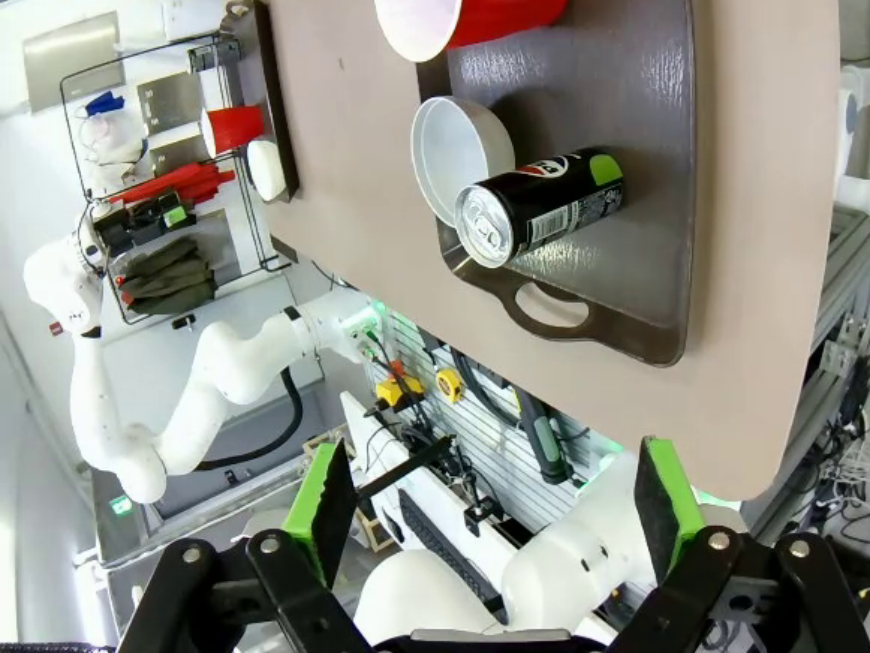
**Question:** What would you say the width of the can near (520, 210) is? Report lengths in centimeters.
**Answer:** 4.9

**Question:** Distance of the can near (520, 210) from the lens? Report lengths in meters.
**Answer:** 0.310

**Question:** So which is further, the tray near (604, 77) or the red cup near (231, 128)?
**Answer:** red cup

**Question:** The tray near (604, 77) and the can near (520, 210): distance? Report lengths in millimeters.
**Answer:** 126

